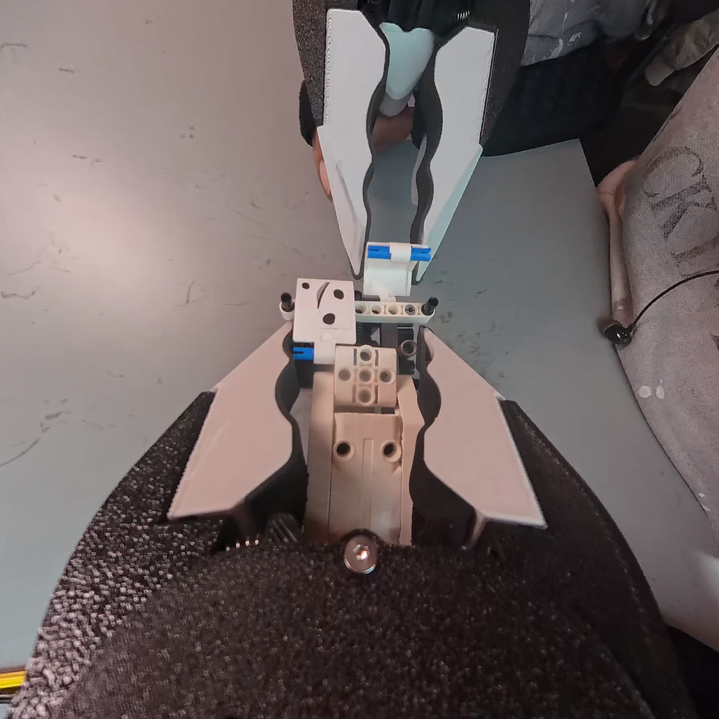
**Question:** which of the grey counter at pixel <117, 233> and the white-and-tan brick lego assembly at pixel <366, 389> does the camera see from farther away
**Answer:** grey counter

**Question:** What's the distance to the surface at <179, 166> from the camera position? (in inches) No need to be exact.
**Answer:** 8

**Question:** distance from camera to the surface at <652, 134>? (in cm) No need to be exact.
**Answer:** 35

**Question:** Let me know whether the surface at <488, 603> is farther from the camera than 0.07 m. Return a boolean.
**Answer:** false

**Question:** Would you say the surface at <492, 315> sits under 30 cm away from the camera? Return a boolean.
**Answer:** true

